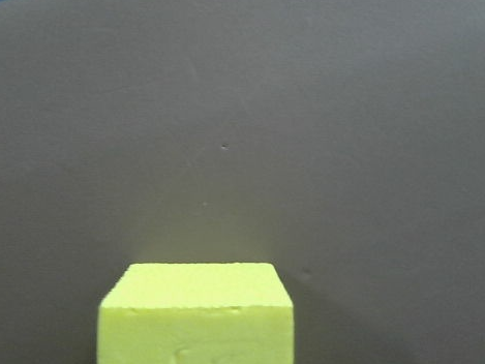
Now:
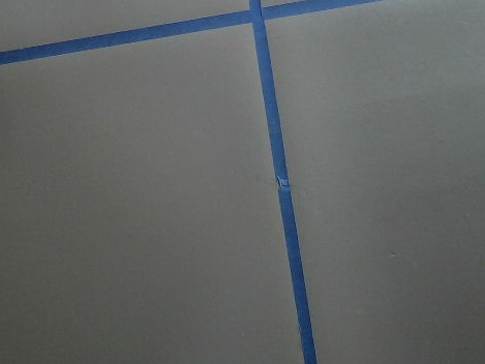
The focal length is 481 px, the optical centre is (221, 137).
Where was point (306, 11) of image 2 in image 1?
out of view
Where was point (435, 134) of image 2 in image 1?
[90, 232]
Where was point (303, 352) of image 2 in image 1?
out of view
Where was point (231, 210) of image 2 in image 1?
out of view
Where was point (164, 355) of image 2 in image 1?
out of view
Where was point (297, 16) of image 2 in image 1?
out of view
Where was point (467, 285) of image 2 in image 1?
out of view
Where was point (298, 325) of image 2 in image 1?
out of view
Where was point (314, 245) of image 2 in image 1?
out of view
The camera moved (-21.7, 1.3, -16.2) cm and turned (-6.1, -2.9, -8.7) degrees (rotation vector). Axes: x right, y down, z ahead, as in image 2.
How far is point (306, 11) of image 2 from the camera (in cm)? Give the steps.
In image 1: out of view, so can't triangulate
Depth by eye ≈ 37.5 cm
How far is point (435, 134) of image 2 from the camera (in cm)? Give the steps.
In image 1: (90, 232)
Lens distortion: small
Without the rotation = (90, 232) rotated by (6.1, 2.9, 8.7) degrees = (109, 161)
Shift in x = 109 − 435 = -326 px
Pixels from centre = 109 − 221 = -112 px
Depth = (focal length × move right − pixels from centre × move ahead) / shift = (481 × (-21.7) − (-112) × (-16.2)) / (-326) = (-10437.7 − 1814.4) / (-326) = -12252.1 / (-326) = 37.6 cm
